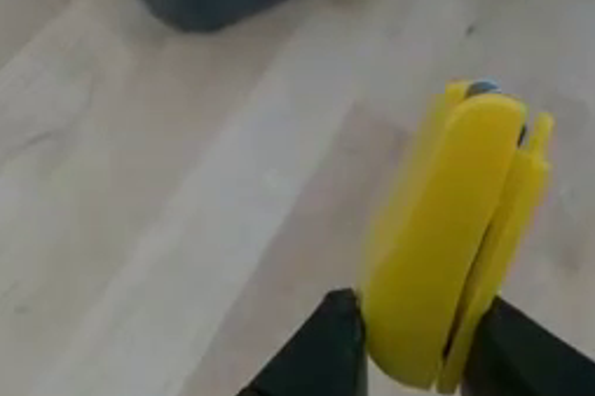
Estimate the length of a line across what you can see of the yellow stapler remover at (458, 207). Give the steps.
Actual size: about 3.7 cm
Endpoints: (387, 370), (508, 96)
Size in pixels = sqrt((508 - 387)^2 + (370 - 96)^2) = 300 px
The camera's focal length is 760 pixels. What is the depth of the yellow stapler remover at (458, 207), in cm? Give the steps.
Depth = focal length * actual size / size in pixels = 760 * 3.7 / 300 = 9.4 cm
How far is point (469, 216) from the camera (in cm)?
8.9
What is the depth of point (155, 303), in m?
0.30
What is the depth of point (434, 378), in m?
0.10
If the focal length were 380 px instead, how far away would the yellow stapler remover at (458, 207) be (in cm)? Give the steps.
Depth = focal length * actual size / size in pixels = 380 * 3.7 / 300 = 4.7 cm
